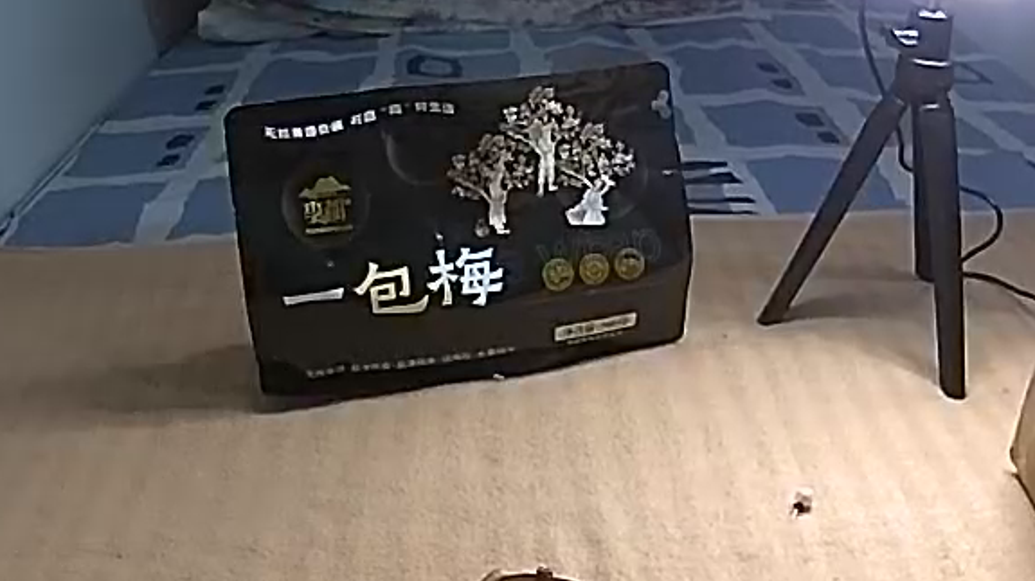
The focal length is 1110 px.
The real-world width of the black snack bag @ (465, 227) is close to 15 cm.
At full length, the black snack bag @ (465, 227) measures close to 24 cm.
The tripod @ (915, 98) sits 56 cm from the camera.
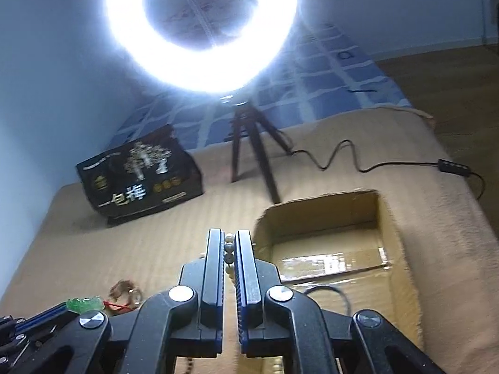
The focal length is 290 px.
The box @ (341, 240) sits 36 cm from the camera.
